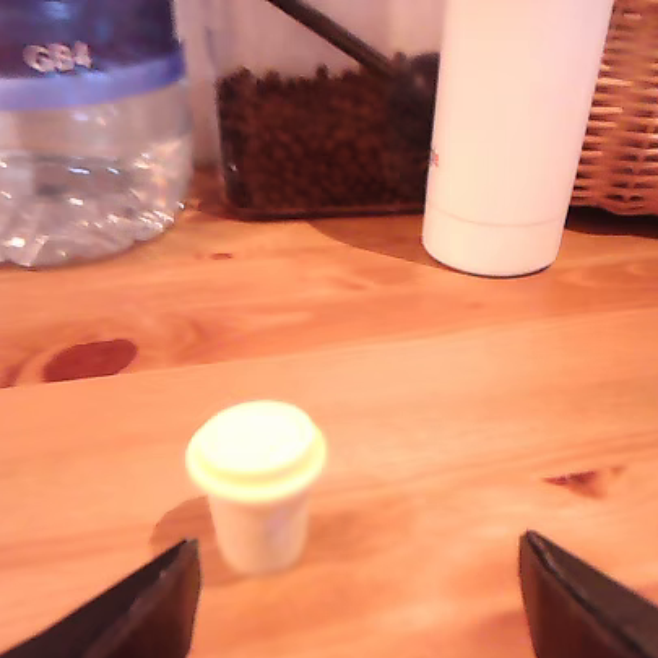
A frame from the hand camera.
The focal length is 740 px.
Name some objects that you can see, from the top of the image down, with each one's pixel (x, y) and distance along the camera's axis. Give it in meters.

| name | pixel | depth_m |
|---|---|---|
| white cylindrical bottle | [517, 78] | 0.301 |
| coffee bean container | [304, 129] | 0.381 |
| small white plastic cup | [257, 463] | 0.182 |

